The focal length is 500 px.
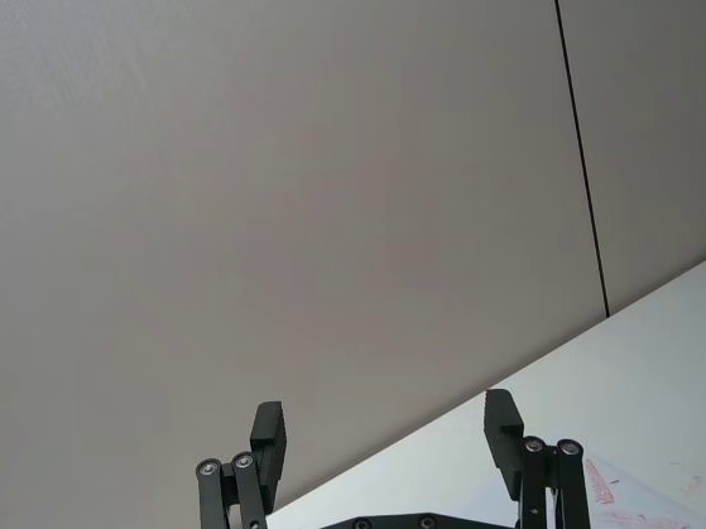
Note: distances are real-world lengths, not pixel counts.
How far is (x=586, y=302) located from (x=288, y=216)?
0.371 metres

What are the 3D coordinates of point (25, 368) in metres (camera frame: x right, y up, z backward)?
(-0.216, -0.068, -0.328)

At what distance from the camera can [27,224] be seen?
1.039ft

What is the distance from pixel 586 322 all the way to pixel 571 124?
8.86 inches

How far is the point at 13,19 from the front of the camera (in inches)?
11.68

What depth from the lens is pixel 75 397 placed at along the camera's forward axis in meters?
0.343

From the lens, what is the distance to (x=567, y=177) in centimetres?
51.9

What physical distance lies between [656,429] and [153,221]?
386 millimetres

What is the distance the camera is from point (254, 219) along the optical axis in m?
0.380

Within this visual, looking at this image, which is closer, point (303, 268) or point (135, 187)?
point (135, 187)

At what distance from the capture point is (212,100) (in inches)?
13.92

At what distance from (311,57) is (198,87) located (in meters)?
0.090

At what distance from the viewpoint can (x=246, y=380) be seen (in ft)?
1.295

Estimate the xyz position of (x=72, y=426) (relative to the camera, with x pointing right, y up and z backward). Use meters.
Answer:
(-0.194, -0.112, -0.344)

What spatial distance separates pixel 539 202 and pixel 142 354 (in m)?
0.394

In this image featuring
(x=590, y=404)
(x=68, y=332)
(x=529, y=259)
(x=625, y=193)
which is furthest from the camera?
(x=625, y=193)

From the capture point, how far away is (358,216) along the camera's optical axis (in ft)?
1.368

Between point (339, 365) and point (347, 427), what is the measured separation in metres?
0.059

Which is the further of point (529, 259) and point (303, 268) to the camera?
point (529, 259)

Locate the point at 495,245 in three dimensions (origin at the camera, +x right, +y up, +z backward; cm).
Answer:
(14.0, 1.9, -48.8)

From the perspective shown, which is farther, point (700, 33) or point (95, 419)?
point (700, 33)

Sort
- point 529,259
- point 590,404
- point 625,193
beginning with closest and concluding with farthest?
point 590,404
point 529,259
point 625,193

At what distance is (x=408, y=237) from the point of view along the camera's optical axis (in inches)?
17.37
